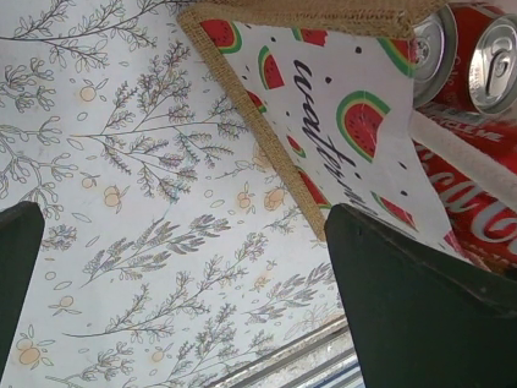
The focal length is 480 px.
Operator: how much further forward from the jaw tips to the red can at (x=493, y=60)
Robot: 0.114 m
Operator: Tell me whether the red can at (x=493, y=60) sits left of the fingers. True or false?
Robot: False
